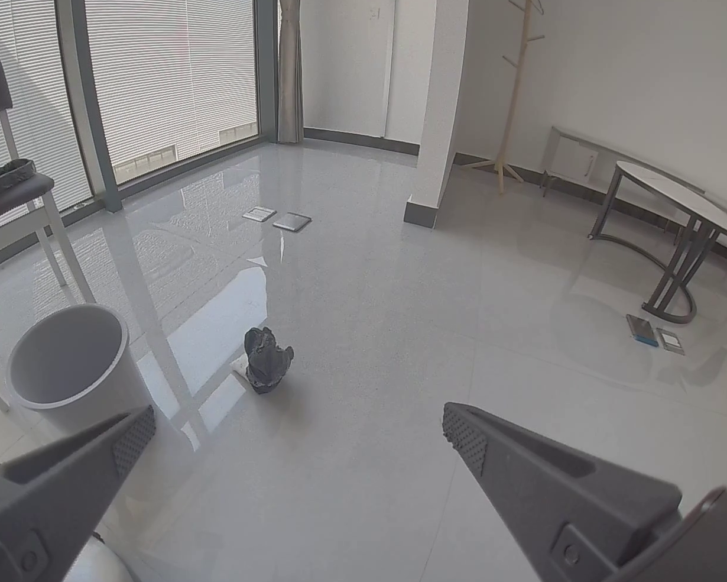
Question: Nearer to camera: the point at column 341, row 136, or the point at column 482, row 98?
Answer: The point at column 482, row 98.

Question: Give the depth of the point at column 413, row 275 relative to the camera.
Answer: 41 inches.

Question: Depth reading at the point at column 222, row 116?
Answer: 71 inches.

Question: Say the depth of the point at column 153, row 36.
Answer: 41 inches.

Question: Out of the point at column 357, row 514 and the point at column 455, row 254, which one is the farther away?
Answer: The point at column 455, row 254.

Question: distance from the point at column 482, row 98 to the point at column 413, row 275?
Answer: 66 inches.

